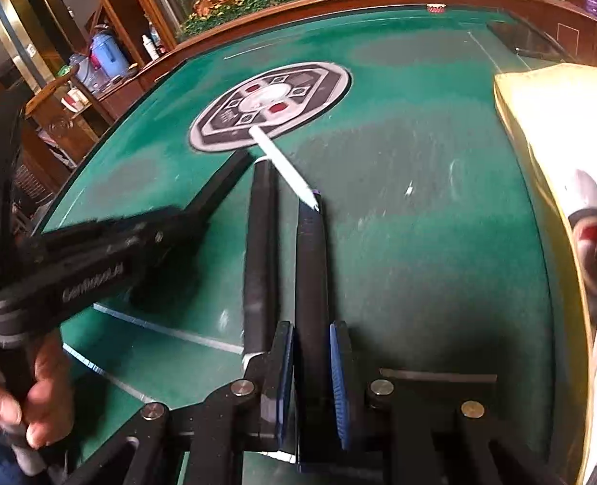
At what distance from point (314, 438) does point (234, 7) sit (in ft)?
5.085

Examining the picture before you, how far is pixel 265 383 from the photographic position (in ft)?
0.263

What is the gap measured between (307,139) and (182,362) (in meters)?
0.185

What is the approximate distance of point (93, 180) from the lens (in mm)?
373

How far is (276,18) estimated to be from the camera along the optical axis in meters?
1.017

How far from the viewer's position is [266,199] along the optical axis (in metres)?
0.182

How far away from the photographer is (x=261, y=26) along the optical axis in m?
1.060

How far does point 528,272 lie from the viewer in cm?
11.3

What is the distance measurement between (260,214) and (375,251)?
2.76 inches

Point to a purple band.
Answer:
(311, 255)

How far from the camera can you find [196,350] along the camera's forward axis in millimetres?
148

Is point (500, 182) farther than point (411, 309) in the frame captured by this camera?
Yes

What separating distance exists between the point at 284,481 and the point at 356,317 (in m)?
0.084

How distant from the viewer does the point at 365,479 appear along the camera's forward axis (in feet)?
0.288

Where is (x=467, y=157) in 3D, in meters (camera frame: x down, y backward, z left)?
(-0.057, -0.167, -0.111)

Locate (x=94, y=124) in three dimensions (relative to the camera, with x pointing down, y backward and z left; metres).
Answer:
(-0.812, -1.551, 1.402)

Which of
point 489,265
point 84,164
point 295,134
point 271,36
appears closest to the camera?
point 489,265

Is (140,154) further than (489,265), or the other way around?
(140,154)
